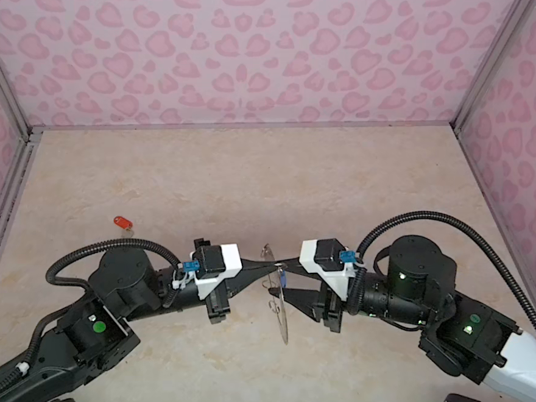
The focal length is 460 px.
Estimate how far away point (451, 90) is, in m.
1.179
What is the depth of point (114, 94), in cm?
117.9
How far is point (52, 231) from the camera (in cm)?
104.0
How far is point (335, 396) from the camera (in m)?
0.809
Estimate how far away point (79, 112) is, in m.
1.227
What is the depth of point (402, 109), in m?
1.228
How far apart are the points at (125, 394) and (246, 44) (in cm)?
77.9
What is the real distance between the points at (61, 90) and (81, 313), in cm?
75.4
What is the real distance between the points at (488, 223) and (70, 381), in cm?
95.8
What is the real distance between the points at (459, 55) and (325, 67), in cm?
31.9
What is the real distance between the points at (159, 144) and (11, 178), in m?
0.390
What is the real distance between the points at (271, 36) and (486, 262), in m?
0.698
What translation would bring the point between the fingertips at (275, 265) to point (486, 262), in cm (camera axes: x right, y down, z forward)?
23.1, -2.1, -8.3
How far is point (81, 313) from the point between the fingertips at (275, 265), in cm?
25.3
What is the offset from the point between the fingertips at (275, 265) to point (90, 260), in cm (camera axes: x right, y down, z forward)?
-20.3, -3.7, -14.9
